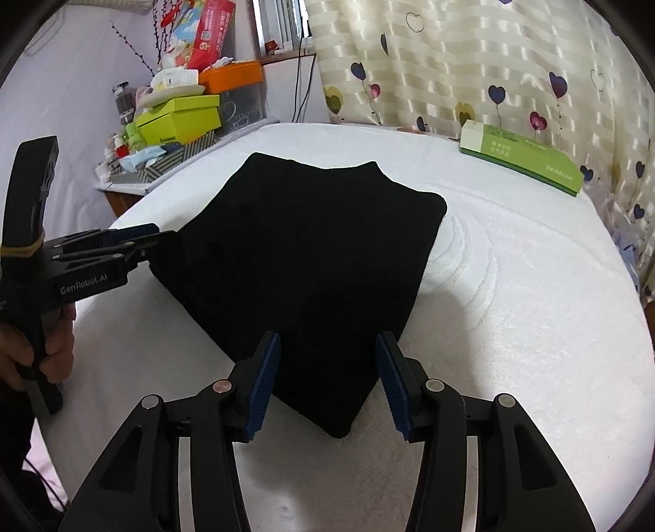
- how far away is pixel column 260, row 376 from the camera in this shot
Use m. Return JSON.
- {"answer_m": 0.083}
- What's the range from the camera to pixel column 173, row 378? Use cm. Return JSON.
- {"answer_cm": 13.2}
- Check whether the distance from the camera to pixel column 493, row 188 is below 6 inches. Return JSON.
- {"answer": false}
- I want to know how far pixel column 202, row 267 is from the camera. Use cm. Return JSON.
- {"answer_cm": 18.2}
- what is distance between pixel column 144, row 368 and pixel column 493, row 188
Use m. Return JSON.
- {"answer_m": 0.410}
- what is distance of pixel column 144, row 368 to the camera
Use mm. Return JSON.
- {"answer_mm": 137}
